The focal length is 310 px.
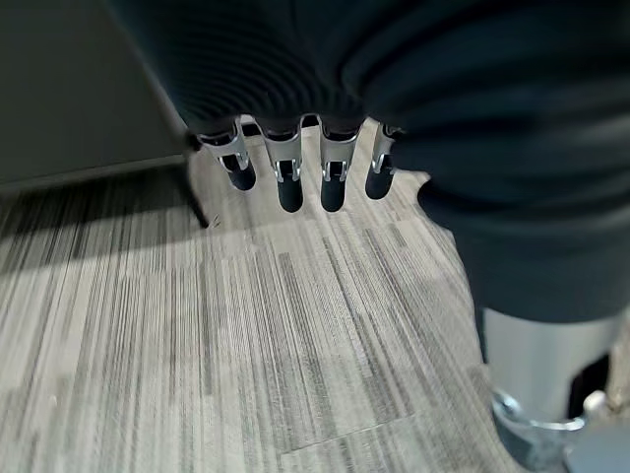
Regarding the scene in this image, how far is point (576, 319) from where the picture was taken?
2.74 inches

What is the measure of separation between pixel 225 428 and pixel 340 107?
0.581m

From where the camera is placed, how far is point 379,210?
84.3 centimetres

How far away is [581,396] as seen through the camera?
0.099 m

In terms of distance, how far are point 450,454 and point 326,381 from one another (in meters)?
0.230

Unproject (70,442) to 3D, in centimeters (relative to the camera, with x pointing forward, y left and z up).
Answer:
(51.1, 42.0, -31.5)

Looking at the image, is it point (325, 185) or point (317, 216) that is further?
point (317, 216)

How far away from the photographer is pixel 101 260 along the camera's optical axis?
0.744 meters

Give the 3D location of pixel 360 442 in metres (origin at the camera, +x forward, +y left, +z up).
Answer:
(0.511, -0.064, -0.312)

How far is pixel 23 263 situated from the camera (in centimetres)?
73.7

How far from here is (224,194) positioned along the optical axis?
0.871 m

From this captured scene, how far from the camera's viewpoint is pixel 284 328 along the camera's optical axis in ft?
2.096

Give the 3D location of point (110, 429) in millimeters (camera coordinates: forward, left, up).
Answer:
(525, 360, -298)

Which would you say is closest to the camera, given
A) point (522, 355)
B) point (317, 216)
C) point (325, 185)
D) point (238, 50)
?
point (238, 50)

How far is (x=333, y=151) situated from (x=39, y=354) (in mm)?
765

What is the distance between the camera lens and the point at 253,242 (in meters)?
0.777

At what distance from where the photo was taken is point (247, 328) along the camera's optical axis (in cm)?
64.0

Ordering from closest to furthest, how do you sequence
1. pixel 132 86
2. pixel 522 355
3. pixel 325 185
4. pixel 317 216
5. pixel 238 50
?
pixel 238 50
pixel 522 355
pixel 325 185
pixel 132 86
pixel 317 216

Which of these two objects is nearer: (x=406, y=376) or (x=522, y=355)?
(x=522, y=355)

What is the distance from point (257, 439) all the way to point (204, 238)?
479 millimetres

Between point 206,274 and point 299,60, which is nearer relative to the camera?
point 299,60

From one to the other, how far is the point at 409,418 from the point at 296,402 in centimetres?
19.8

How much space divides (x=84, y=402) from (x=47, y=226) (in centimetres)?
51.2
